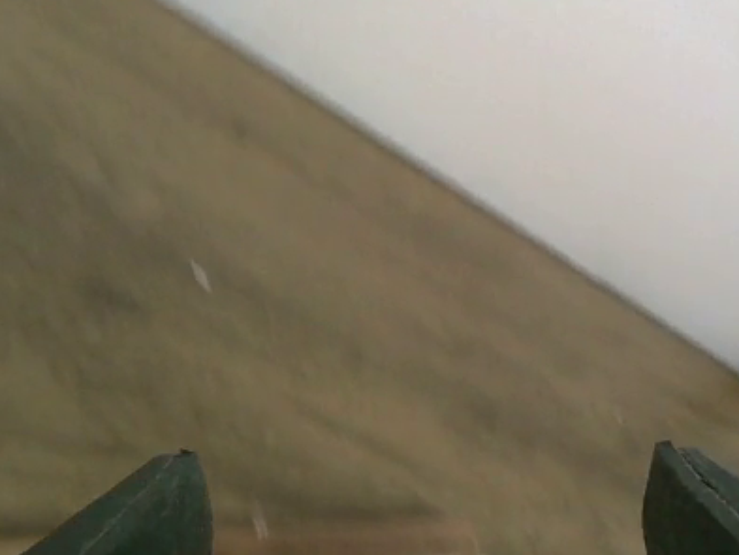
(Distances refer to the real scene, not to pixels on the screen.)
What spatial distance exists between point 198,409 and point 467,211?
37.6 centimetres

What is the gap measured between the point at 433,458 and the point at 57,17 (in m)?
0.404

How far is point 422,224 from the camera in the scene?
0.660 m

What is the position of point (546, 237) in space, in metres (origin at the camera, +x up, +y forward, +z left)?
(0.044, 0.812, -0.198)

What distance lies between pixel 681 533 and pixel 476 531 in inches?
17.88

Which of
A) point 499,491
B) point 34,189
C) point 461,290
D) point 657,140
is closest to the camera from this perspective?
point 34,189

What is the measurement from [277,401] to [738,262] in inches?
23.77

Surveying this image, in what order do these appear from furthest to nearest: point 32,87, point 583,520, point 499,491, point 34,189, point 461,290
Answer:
point 461,290
point 583,520
point 499,491
point 32,87
point 34,189

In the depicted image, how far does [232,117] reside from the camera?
0.577 m

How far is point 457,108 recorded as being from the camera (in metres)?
0.690

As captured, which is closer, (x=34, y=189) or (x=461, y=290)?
(x=34, y=189)

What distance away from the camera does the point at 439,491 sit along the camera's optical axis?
50.9 cm

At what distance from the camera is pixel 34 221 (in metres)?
0.427

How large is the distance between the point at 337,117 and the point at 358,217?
114 millimetres

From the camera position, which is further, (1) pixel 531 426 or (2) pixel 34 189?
(1) pixel 531 426

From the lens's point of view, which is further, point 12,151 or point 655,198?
point 655,198

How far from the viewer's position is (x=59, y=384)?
0.389 metres

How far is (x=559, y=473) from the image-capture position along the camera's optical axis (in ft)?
1.963

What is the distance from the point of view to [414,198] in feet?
2.216

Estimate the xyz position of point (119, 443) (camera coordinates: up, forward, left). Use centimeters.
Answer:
(-8.4, 39.3, 12.7)

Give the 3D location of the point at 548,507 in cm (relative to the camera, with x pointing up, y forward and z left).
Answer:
(-17.6, 57.0, -13.8)

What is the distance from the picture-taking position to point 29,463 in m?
0.361

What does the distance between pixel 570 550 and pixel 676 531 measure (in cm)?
51.9
